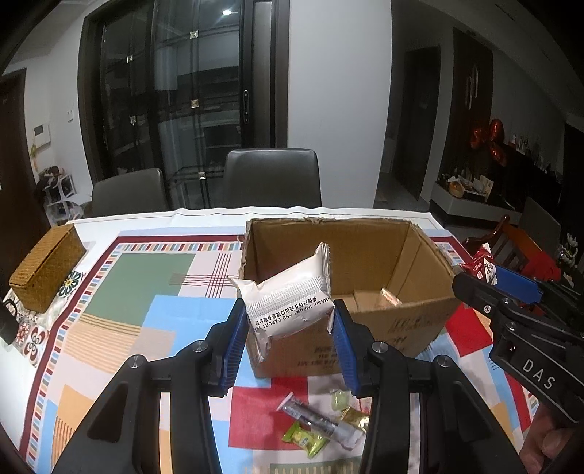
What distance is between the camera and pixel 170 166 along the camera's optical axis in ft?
4.49

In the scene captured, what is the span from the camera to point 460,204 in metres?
1.75

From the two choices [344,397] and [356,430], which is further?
[344,397]

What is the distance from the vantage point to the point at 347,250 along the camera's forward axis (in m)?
0.31

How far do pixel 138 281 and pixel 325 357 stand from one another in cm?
39.2

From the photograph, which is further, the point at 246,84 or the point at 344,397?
the point at 246,84

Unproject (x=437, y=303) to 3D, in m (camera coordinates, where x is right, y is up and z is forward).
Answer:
(0.138, -0.052, 0.173)

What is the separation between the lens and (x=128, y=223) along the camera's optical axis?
57.4 centimetres

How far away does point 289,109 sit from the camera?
1075mm

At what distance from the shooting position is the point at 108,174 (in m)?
1.34

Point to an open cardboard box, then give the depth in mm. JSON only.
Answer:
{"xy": [412, 328], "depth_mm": 194}

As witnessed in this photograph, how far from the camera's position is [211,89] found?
106.0cm

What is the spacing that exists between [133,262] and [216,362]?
1.618ft

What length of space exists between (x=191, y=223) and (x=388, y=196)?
2.55m

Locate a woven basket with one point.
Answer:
[46,268]

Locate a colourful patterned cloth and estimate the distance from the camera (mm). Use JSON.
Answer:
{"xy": [139, 284], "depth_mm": 377}

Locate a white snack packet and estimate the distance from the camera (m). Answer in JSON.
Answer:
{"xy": [288, 297], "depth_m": 0.103}

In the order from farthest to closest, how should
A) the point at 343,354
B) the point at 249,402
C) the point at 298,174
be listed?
1. the point at 298,174
2. the point at 249,402
3. the point at 343,354

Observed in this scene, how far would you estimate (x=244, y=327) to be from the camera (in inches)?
3.92

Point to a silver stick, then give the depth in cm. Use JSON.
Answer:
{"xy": [321, 421], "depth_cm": 19.8}

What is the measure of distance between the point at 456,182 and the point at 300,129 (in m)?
1.71

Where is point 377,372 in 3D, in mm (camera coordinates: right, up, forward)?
(30, -43, 64)
